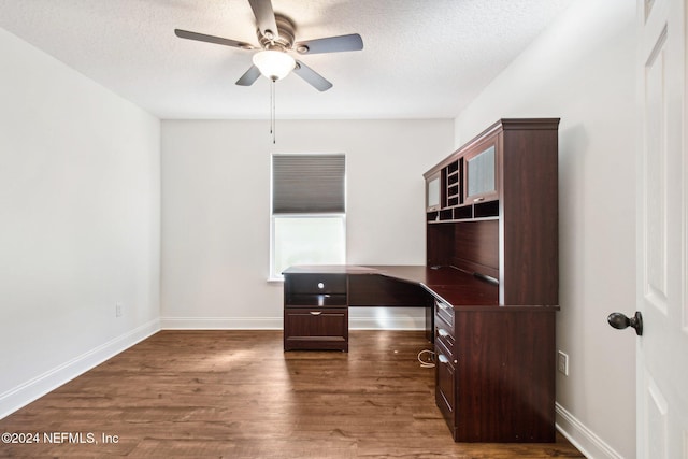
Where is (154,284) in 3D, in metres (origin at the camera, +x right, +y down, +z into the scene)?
(-2.21, 0.64, 3.74)

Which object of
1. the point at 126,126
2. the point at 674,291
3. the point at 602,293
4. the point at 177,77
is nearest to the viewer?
the point at 674,291

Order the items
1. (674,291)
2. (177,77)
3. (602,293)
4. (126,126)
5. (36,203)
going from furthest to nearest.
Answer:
(126,126) → (177,77) → (36,203) → (602,293) → (674,291)

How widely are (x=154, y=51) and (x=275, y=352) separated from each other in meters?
2.74

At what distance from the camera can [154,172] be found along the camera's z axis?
12.3 feet

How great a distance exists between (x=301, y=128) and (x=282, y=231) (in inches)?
49.9

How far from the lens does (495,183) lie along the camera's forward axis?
6.32 ft

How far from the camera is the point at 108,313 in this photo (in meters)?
3.02

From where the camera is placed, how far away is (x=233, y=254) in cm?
387

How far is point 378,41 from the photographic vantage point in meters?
2.23

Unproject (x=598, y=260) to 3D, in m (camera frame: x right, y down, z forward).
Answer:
(1.31, 0.16, 1.66)

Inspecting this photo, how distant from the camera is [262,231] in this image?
3861 millimetres

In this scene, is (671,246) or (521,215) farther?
(521,215)

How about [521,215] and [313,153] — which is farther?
[313,153]

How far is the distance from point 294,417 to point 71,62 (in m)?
3.14

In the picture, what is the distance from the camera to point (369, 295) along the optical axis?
11.6 ft

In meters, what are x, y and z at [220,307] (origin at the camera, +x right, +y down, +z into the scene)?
(-1.48, 0.94, 3.85)

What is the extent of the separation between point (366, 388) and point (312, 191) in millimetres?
2277

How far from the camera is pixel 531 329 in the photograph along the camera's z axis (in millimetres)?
1815

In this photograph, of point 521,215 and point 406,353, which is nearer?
point 521,215

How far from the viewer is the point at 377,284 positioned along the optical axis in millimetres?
3533

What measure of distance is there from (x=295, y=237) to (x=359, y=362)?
1.70 meters

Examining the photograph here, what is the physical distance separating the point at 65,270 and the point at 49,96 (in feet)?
4.37
